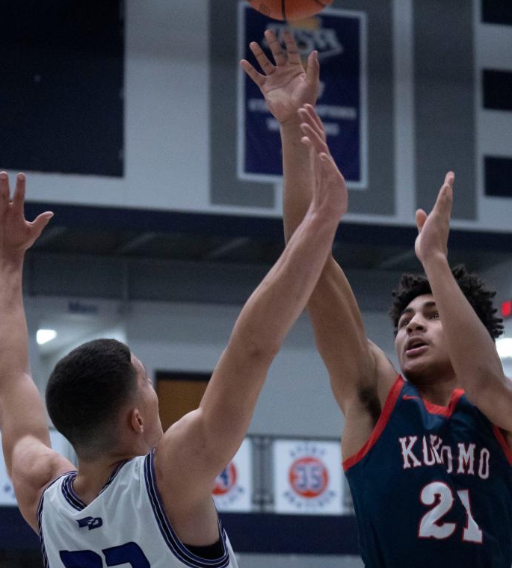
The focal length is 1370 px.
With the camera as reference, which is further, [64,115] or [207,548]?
[64,115]

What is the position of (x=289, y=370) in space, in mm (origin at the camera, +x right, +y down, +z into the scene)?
(547, 1403, 22287)

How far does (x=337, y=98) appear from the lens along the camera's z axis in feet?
69.4

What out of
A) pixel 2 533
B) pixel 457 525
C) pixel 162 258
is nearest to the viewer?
pixel 457 525

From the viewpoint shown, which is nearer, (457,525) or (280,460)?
(457,525)

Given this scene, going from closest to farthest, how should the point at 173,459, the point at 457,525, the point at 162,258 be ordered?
the point at 173,459, the point at 457,525, the point at 162,258

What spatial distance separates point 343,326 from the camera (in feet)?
13.8

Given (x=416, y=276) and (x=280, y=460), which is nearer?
(x=416, y=276)

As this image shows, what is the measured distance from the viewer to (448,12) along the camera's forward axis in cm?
2189

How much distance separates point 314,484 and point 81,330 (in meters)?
4.99

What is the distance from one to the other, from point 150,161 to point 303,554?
20.2ft

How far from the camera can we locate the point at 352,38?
21367 mm

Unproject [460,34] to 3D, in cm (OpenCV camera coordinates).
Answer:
(327, -400, 2189)

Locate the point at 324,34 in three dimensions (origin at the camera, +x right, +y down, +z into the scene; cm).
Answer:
(106, -387, 2120)

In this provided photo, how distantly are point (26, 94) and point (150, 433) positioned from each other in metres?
16.7

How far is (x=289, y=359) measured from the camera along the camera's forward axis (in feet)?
73.3

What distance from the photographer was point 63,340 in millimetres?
22968

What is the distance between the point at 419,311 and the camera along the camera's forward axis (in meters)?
4.44

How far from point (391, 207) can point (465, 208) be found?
4.00 ft

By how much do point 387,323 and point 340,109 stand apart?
403cm

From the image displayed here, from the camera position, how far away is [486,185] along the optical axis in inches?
857

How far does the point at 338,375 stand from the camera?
13.9 feet

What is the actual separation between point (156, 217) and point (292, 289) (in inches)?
677
